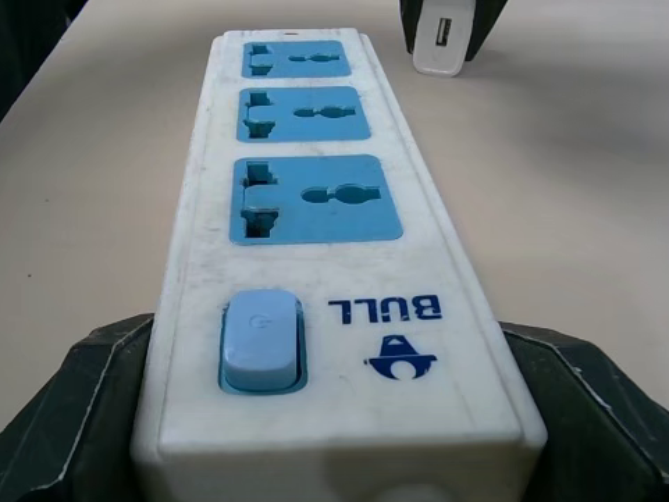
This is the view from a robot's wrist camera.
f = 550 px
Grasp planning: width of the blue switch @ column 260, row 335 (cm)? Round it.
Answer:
roughly 1cm
